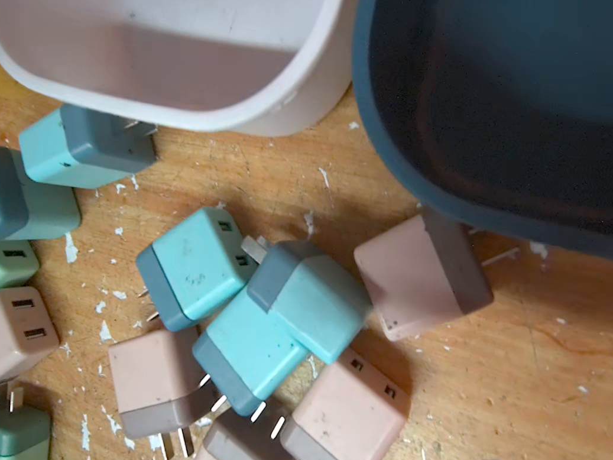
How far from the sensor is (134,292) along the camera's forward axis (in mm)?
234

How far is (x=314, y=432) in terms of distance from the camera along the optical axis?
164mm

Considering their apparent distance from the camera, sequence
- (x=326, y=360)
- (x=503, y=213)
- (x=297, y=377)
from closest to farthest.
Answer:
(x=503, y=213) < (x=326, y=360) < (x=297, y=377)

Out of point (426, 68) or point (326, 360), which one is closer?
point (326, 360)

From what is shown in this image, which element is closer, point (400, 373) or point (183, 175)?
point (400, 373)

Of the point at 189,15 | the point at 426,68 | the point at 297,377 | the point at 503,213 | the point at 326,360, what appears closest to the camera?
the point at 503,213

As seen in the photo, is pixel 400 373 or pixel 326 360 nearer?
pixel 326 360

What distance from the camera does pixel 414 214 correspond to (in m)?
0.181

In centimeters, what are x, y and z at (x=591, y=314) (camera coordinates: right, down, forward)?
(11.8, 3.3, 15.3)

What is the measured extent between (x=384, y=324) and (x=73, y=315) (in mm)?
195

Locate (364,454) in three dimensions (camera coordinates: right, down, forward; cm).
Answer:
(2.4, 8.6, 15.7)

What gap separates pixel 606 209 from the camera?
0.150 m

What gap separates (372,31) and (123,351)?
0.176m

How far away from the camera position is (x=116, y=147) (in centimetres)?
20.4

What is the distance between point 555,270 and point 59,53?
23.8cm

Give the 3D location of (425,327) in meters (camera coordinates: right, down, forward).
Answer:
(0.048, 0.037, 0.154)

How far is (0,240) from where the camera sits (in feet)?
0.803

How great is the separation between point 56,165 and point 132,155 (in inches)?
1.31

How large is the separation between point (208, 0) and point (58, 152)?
10.3cm

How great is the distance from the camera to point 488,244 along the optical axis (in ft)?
0.553

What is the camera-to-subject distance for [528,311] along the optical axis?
0.530 ft

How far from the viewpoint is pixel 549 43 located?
0.160 m

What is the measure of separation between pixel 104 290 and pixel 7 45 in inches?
4.76
